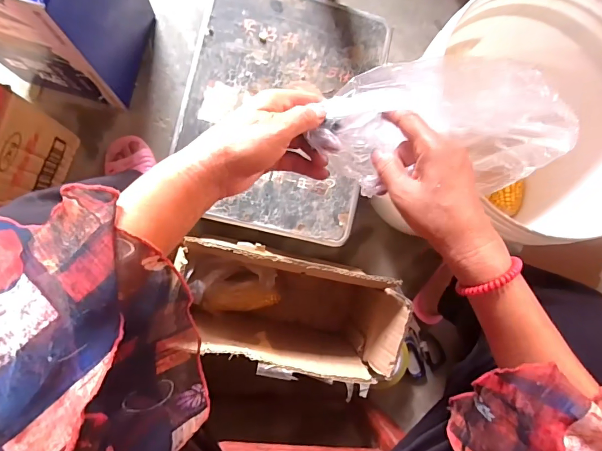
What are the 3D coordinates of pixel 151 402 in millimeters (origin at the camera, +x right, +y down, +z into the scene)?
(-110, 131, 295)

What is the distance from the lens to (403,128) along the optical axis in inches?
12.39

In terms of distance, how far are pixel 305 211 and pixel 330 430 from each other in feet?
1.248

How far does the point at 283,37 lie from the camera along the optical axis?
65.8 centimetres

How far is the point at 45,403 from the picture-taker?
8.36 inches

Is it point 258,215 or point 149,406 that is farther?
point 258,215

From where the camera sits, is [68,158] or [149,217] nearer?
[149,217]

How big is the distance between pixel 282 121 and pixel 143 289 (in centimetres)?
14.9

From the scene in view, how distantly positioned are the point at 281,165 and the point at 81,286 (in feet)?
0.608

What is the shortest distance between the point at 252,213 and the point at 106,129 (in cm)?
31.3

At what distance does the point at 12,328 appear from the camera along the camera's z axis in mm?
216

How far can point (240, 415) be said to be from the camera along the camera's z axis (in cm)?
69.0

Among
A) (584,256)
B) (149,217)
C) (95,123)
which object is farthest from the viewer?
(95,123)

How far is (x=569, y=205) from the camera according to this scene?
0.542m

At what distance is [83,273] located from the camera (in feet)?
0.747

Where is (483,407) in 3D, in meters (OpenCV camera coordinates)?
(0.139, 0.139, 0.289)

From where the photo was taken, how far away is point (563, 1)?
17.37 inches

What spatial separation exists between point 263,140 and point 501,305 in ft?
0.672

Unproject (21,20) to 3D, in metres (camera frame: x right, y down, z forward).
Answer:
(-0.314, -0.231, 0.457)

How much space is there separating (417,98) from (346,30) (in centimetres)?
39.8

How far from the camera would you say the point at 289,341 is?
0.630 m

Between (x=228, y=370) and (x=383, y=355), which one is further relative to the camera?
(x=228, y=370)

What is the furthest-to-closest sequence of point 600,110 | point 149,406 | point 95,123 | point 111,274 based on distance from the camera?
point 95,123 > point 600,110 > point 149,406 > point 111,274
